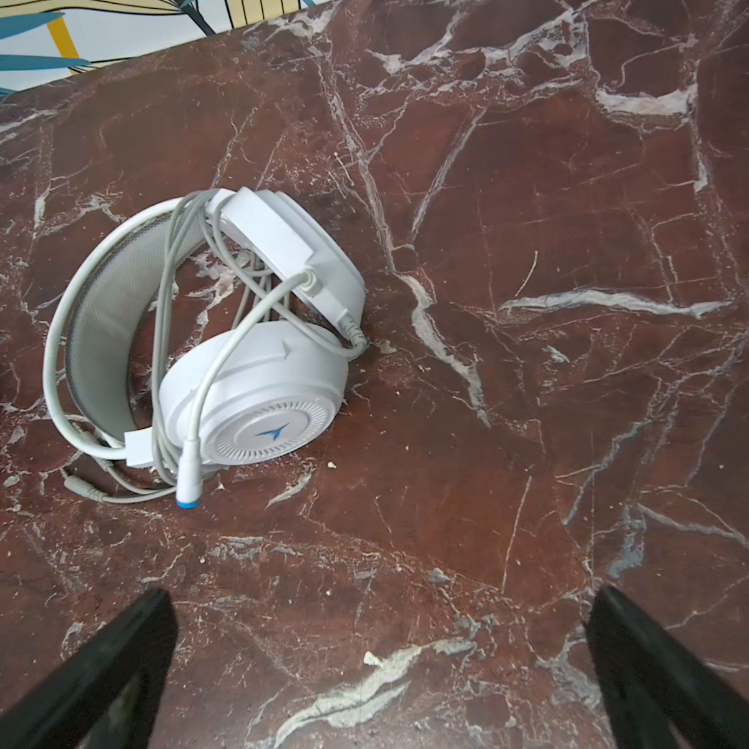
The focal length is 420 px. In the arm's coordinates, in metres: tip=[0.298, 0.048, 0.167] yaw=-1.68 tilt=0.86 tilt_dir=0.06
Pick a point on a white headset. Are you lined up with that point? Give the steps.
White headset: at (248, 396)
Where the gripper would land if lowered straight down: (425, 568)
Error right in the picture ≈ -0.070 m
Error up in the picture ≈ 0.072 m
Picture right, in the arm's axes = (cos(yaw), sin(yaw)) = (cos(-1.68), sin(-1.68)) = (-0.109, -0.994)
Picture up, in the arm's axes = (-sin(yaw), cos(yaw)) = (0.994, -0.109)
Move = error right × picture right + error up × picture up = -0.070 × (-0.109, -0.994) + 0.072 × (0.994, -0.109) = (0.079, 0.062) m
New position = tip + move = (0.298, 0.048) + (0.079, 0.062) = (0.377, 0.110) m
Length of the move = √(0.079² + 0.062²) = 0.100 m
Lined up (within 0.02 m)? 0.100 ≥ 0.02, so no
